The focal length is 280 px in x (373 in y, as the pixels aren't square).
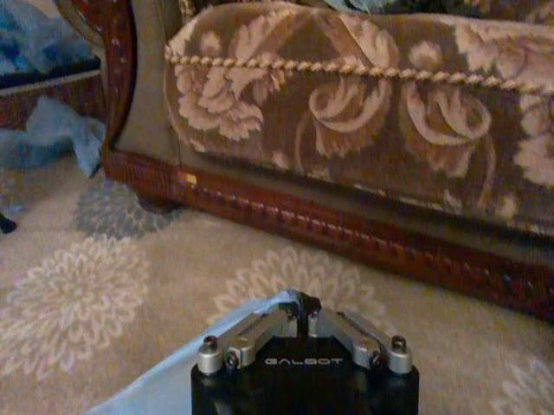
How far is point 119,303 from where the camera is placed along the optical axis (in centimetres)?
68.0

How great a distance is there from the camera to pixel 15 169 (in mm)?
1004

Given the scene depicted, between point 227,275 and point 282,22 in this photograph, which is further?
point 227,275

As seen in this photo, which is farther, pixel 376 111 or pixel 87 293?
pixel 87 293

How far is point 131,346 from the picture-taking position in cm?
61.4

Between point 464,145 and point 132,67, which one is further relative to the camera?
point 132,67

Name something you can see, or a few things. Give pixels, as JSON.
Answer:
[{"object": "garbage bag", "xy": [174, 385]}]

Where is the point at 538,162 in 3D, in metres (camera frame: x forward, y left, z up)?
(0.424, -0.394, 0.059)

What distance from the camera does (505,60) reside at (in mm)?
423

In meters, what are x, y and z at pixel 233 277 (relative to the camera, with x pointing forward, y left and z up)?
(0.747, 0.123, -0.126)

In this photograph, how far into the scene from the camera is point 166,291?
710mm

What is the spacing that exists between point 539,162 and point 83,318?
907mm

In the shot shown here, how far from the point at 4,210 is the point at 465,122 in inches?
47.75

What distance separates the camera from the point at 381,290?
2.324 feet

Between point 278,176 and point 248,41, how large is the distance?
0.798 feet

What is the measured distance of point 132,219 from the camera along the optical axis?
87.7 centimetres

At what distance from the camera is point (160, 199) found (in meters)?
0.893

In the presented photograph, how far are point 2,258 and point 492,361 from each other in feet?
3.961
